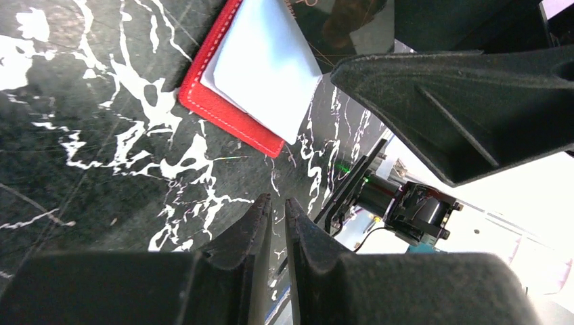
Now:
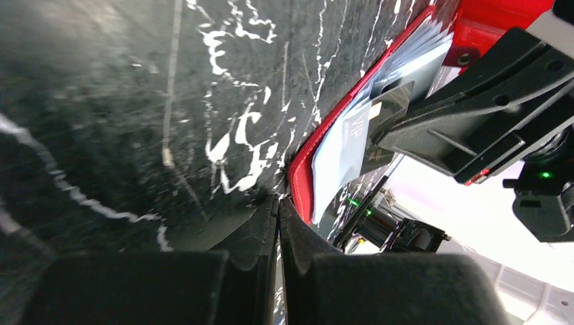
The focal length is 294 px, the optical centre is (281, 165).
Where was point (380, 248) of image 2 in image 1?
[383, 219]
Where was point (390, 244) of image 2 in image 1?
[391, 214]
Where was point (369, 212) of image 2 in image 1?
[366, 179]
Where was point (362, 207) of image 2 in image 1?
[358, 175]
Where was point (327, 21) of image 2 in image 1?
out of view
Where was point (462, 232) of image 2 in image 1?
[484, 195]
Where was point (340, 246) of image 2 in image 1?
[337, 221]
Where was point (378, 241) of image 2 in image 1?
[379, 211]
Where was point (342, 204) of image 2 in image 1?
[313, 165]
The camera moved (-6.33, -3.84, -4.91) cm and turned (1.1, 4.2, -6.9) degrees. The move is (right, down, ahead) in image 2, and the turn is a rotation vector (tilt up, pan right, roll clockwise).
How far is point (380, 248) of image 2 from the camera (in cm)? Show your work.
Same point in image 1: (383, 219)
Lens distortion: small
Without the rotation = (383, 219) rotated by (-1.1, -4.2, 6.9) degrees = (352, 234)
Parallax in x = 352 - 380 = -28 px
Pixels from centre = 352 - 281 = 71 px
Depth = (focal length · move right - pixels from centre · move ahead) / parallax = (294 · (-6.33) - 71 · (-4.91)) / (-28) = (-1861.02 - (-348.61)) / (-28) = -1512.41 / (-28) = 54.0 cm
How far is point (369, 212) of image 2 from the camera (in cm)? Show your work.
Same point in image 1: (366, 179)
Lens distortion: small
Without the rotation = (366, 179) rotated by (-1.1, -4.2, 6.9) degrees = (341, 193)
Parallax in x = 341 - 369 = -28 px
Pixels from centre = 341 - 281 = 60 px
Depth = (focal length · move right - pixels from centre · move ahead) / parallax = (294 · (-6.33) - 60 · (-4.91)) / (-28) = (-1861.02 - (-294.6)) / (-28) = -1566.42 / (-28) = 55.9 cm
